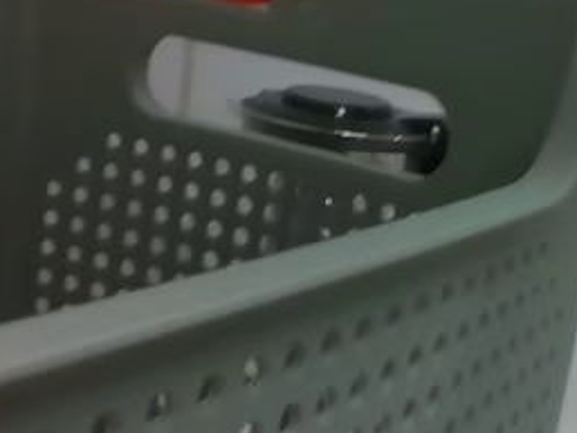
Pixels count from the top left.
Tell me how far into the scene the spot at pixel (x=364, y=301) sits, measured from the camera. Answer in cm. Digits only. 21.9
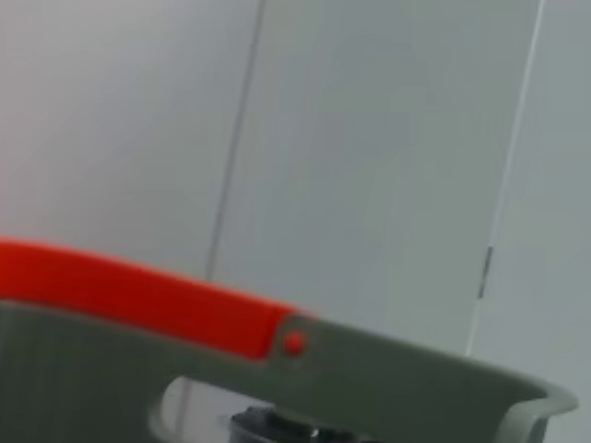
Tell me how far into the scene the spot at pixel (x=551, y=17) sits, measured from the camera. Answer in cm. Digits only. 101.3
